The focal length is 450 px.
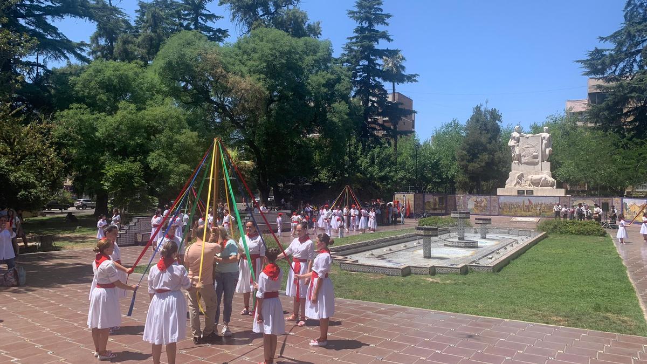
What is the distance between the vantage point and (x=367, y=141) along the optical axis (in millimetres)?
43969

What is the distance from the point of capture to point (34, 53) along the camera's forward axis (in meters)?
29.6

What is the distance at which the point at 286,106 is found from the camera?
110 feet

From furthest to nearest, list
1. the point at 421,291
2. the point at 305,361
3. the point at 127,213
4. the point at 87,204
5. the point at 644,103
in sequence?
1. the point at 87,204
2. the point at 644,103
3. the point at 127,213
4. the point at 421,291
5. the point at 305,361

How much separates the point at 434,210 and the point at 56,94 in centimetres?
3065

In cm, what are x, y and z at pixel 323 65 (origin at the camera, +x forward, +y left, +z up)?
(3678, -2, 955)

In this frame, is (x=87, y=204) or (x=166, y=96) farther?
(x=87, y=204)

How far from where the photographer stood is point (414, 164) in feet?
156

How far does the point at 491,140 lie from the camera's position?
55812 millimetres

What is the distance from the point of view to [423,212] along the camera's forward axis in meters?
39.6

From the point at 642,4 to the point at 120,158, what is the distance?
4707cm

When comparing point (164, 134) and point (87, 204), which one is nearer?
point (164, 134)

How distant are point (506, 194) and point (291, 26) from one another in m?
23.6

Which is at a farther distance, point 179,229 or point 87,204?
point 87,204

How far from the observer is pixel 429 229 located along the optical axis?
1562cm

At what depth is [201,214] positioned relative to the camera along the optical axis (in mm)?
17406

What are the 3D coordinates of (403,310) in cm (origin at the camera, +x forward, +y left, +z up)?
(861, -154, -247)

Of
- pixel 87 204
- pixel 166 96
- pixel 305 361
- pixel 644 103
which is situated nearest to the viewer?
pixel 305 361

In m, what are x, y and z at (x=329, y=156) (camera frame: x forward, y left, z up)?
(37.47, -0.52, 2.12)

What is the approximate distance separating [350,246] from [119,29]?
29590 mm

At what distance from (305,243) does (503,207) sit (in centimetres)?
3378

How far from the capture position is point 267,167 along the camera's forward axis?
122 feet

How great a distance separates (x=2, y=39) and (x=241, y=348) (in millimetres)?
12631
